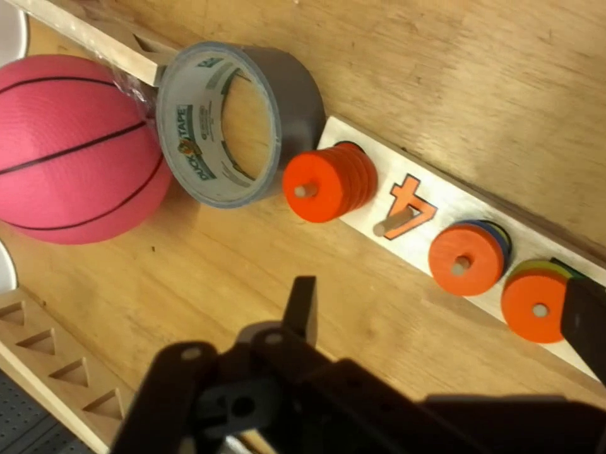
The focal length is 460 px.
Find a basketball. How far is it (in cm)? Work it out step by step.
Position in the image: (58, 152)
Edge pixels: (24, 58), (91, 243)
Size in the image = sqrt((91 - 24)^2 + (243 - 58)^2) = 197 px
Actual size: about 11.3 cm
Depth = focal length * actual size / size in the image = 460 * 11.3 / 197 = 26.4 cm
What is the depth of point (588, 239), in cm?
23.3
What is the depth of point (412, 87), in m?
0.25
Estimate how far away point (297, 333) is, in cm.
12.4
